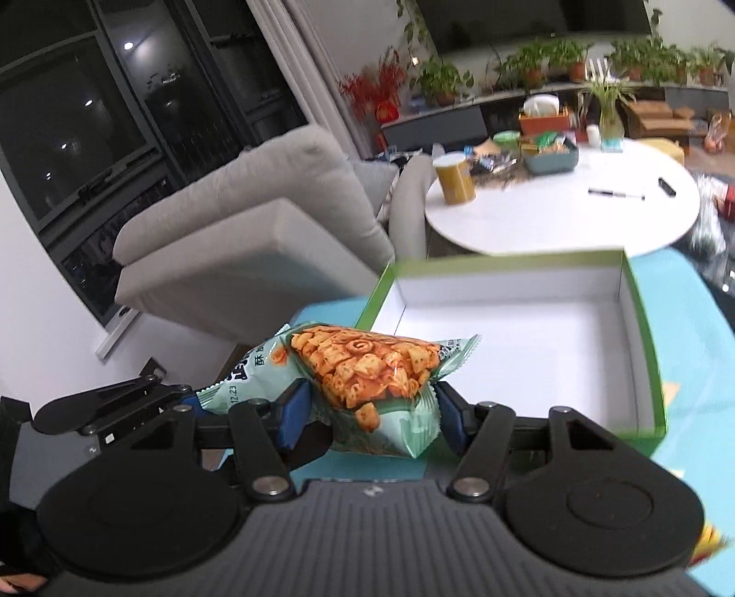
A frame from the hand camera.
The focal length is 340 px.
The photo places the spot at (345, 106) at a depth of 81 in.
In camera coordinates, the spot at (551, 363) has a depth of 12 in.
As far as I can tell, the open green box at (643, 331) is 8 in from the camera.
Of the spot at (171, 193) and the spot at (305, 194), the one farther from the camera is the spot at (171, 193).
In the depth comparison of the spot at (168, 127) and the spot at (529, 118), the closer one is the spot at (529, 118).
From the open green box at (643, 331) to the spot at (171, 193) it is 59 in.
